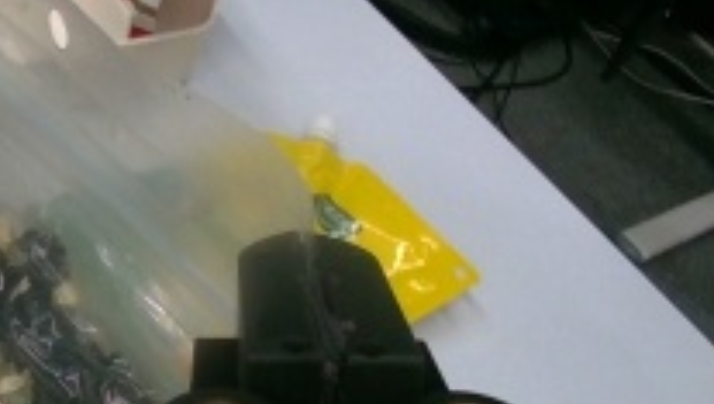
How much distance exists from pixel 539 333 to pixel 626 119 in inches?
60.76

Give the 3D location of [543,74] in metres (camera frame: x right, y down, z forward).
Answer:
(0.421, -0.293, 1.878)

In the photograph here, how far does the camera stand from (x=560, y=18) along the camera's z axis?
1.889 m

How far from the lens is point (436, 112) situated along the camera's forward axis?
542 mm

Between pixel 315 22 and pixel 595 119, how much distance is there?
54.49 inches

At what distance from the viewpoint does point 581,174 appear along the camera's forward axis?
65.93 inches

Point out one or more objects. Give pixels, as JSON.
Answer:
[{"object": "bag", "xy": [15, 198]}]

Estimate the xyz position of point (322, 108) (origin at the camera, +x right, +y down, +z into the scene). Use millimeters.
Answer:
(-24, -60, 500)

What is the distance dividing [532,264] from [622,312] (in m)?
0.059

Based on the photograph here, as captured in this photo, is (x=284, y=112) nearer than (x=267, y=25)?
Yes

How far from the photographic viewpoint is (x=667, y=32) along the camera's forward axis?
2.183 metres

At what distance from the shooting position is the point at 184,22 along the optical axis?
0.457 meters

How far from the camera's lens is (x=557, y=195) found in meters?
0.527

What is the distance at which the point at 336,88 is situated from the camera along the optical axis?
20.46 inches

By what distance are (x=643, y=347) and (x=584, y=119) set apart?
1.420 metres

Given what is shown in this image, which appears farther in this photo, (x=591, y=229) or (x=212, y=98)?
(x=591, y=229)

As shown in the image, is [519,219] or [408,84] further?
[408,84]

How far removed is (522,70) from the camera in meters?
1.861
